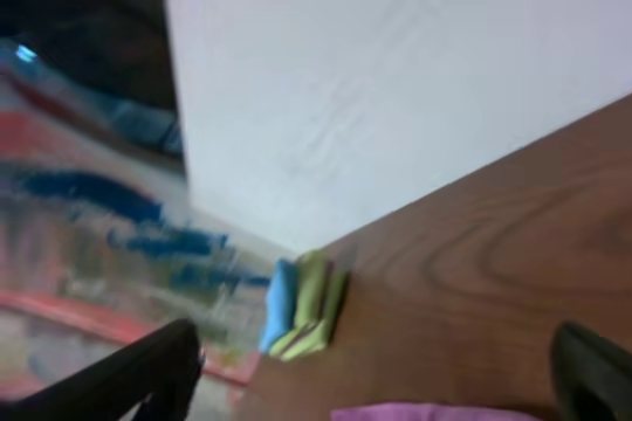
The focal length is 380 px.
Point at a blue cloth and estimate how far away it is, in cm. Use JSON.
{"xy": [282, 291], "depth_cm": 58.7}
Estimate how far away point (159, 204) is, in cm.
118.3
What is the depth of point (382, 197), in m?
0.59
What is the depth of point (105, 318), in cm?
106.6
